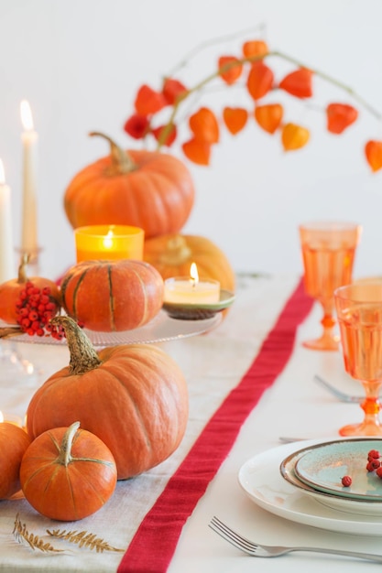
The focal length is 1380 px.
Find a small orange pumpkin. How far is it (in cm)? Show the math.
Position in the image: (116, 400)
Opposite edges: (54, 374), (184, 427)
Apparent size = √((184 - 54)² + (427 - 374)²) = 140 px
Actual size ≈ 14.2 cm
Distance from the camera = focal length · actual size / apparent size = 1380 · 14.2 / 140 = 140.0 cm
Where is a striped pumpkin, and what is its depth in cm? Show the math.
Position in the image: (112, 294)
Opposite edges: (61, 294), (162, 294)
Apparent size = 162 - 61 = 101 px
Actual size ≈ 11.4 cm
Distance from the camera = focal length · actual size / apparent size = 1380 · 11.4 / 101 = 155.8 cm
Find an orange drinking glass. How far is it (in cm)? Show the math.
Position in the image: (327, 270)
Opposite edges: (322, 350), (330, 222)
Apparent size = √((330 - 322)² + (350 - 222)²) = 128 px
Actual size ≈ 17.7 cm
Distance from the camera = focal length · actual size / apparent size = 1380 · 17.7 / 128 = 190.8 cm
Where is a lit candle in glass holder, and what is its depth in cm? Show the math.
Position in the image: (109, 243)
Opposite edges: (75, 243), (143, 243)
Apparent size = 143 - 75 = 68 px
Actual size ≈ 8.6 cm
Distance from the camera = focal length · actual size / apparent size = 1380 · 8.6 / 68 = 174.5 cm
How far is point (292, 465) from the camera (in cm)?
135.1
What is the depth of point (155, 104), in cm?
211.2
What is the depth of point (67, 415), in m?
1.38
